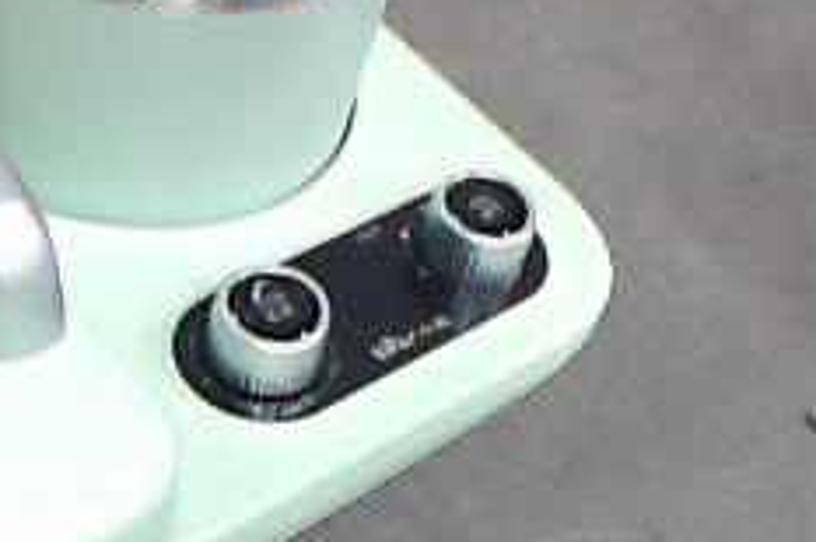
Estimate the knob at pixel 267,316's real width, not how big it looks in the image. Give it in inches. The real-world width of the knob at pixel 267,316 is close to 1.3 in.
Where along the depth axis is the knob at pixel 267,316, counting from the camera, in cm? The knob at pixel 267,316 lies at roughly 43.5 cm from the camera.
